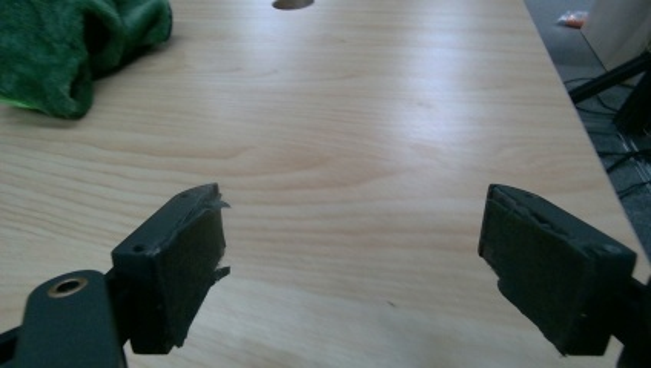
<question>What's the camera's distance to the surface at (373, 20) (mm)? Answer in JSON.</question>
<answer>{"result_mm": 339}</answer>
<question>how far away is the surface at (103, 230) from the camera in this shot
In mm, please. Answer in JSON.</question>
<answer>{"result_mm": 168}</answer>
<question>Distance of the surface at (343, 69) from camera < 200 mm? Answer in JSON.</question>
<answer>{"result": false}</answer>
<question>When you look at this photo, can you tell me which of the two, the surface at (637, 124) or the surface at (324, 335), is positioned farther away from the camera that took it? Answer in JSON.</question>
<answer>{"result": "surface at (637, 124)"}</answer>
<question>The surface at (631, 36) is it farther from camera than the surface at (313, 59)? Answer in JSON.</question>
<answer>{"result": true}</answer>
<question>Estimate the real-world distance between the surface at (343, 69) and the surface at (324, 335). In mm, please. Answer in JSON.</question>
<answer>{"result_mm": 208}</answer>
